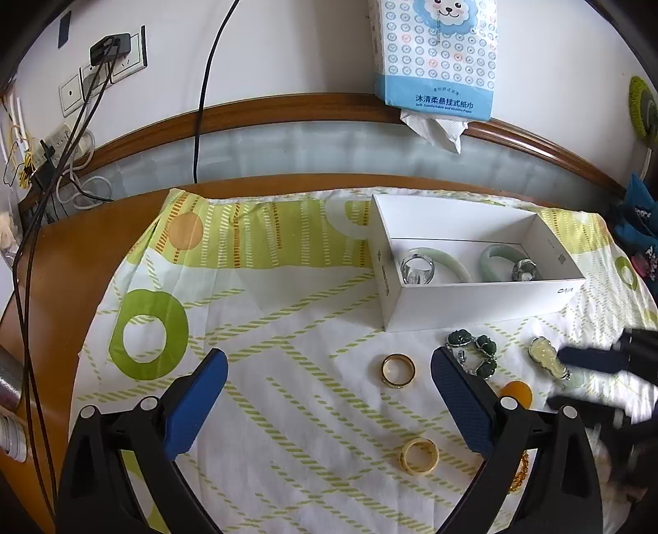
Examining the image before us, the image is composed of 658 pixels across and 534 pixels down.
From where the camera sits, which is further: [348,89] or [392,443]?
[348,89]

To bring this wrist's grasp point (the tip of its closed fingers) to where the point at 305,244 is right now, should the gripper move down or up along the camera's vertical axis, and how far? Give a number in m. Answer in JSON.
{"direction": "up", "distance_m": 0.064}

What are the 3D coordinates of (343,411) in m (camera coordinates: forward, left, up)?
(0.125, -0.008, -0.072)

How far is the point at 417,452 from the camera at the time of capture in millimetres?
108

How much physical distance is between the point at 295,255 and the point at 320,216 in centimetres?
5.0

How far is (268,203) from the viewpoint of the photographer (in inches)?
9.24

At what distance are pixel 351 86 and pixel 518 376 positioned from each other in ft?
1.284

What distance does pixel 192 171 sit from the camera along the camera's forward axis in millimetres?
356

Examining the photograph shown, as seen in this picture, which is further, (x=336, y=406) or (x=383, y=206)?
(x=383, y=206)

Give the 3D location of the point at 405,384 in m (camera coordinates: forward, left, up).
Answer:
(0.134, -0.044, -0.061)

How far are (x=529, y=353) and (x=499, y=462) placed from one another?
0.148m

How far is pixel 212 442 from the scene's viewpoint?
0.351ft

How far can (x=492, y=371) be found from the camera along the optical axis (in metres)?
0.134

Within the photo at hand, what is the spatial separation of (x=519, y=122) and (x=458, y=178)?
174mm

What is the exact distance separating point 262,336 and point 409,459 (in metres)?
0.114

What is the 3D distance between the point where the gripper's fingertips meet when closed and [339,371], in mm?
22

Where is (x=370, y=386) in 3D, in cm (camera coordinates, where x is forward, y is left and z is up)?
(13.5, -2.4, -6.1)

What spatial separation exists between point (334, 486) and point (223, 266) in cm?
17.2

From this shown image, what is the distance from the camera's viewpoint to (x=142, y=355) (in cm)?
12.5

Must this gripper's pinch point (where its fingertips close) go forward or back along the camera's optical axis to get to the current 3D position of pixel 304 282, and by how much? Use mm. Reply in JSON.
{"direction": "forward", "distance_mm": 52}

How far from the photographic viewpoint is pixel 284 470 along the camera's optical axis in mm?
102

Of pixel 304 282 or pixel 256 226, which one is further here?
pixel 256 226

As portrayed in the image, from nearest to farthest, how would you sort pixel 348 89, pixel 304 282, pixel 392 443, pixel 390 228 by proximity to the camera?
1. pixel 392 443
2. pixel 304 282
3. pixel 390 228
4. pixel 348 89

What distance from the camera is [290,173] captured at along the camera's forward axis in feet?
1.252

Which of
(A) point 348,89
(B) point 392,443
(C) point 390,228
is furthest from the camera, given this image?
(A) point 348,89

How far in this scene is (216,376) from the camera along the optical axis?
93mm

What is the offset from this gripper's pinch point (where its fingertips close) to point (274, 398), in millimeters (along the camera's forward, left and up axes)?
(-2, 30, -32)
